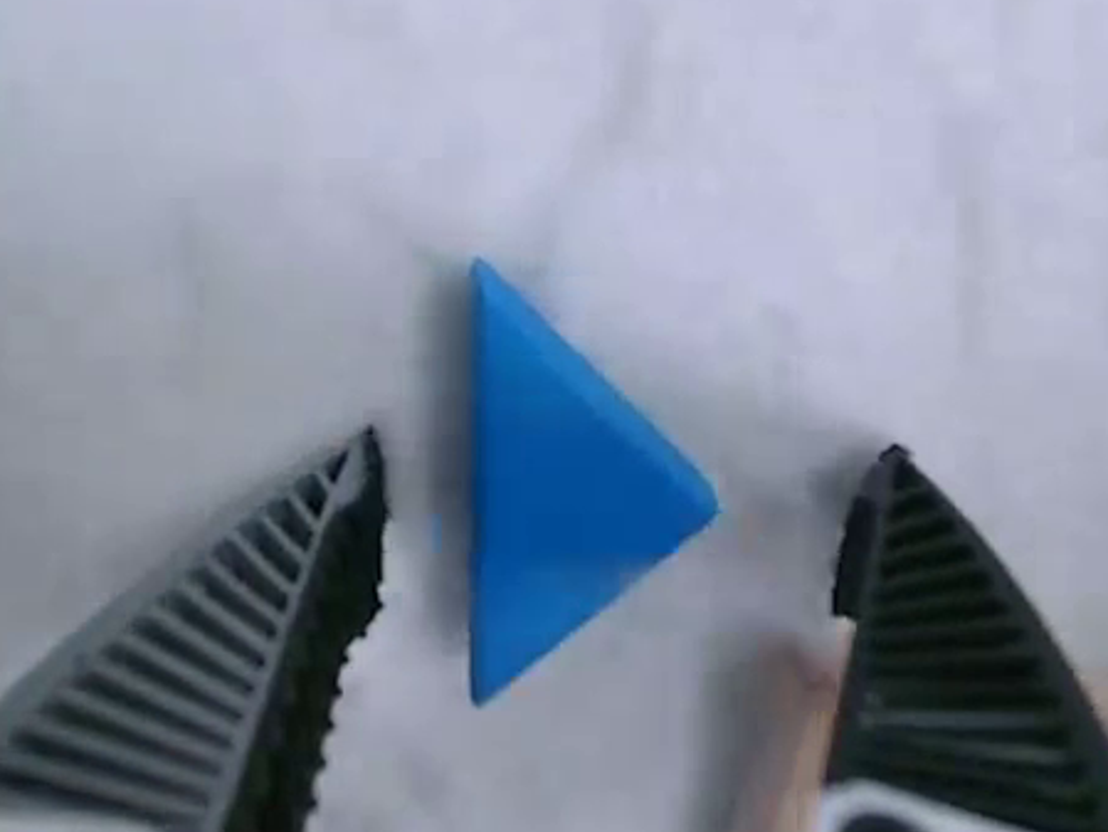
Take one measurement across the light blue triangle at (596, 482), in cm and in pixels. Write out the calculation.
Physical size ≈ 2.4 cm
Edge pixels: (470, 482), (709, 482)
Apparent size = 709 − 470 = 239 px
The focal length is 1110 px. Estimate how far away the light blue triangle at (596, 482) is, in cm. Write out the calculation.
Distance = focal length × physical size ÷ apparent size = 1110 × 2.4 ÷ 239 = 11.1 cm
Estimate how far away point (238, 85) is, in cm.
10.9
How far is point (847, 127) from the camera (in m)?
0.11
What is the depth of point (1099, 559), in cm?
12.3
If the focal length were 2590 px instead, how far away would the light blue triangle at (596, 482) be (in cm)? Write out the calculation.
Distance = focal length × physical size ÷ apparent size = 2590 × 2.4 ÷ 239 = 26.0 cm
